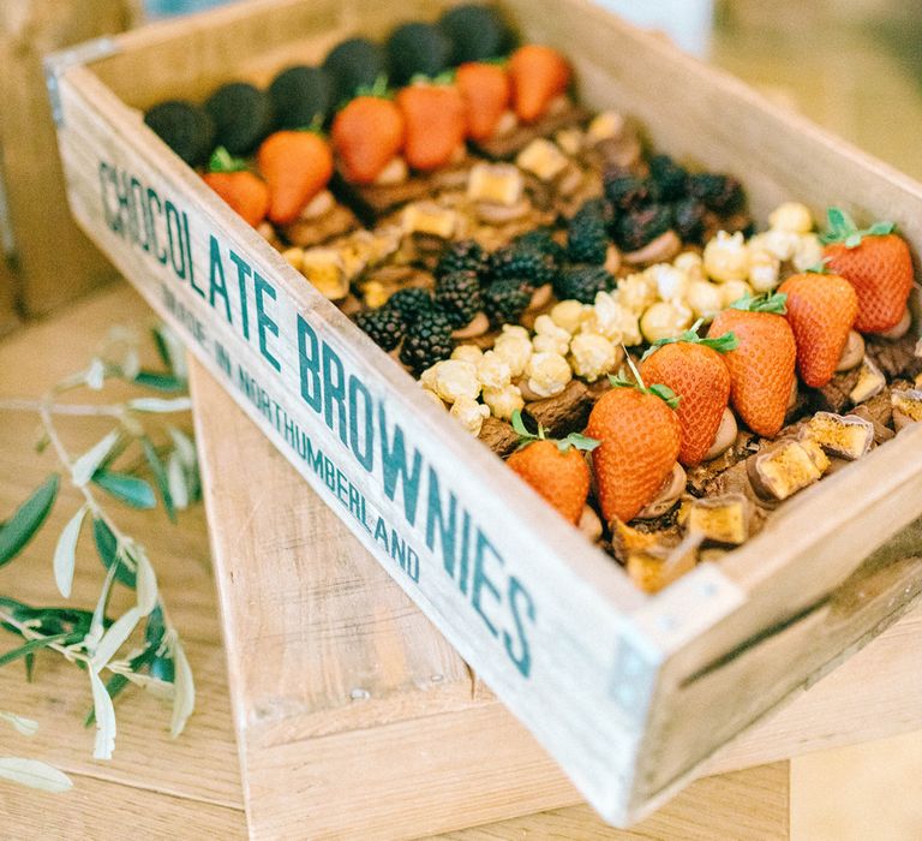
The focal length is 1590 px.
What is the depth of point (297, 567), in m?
0.62
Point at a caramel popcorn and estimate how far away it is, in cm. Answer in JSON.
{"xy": [451, 380], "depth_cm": 61.3}
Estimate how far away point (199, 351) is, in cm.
70.8
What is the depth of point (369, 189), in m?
0.76
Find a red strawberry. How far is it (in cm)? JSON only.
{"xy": [633, 447], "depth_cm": 57.9}
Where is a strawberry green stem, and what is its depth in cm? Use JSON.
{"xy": [698, 339], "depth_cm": 61.3}
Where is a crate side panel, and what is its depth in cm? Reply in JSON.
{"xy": [488, 555], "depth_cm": 52.7}
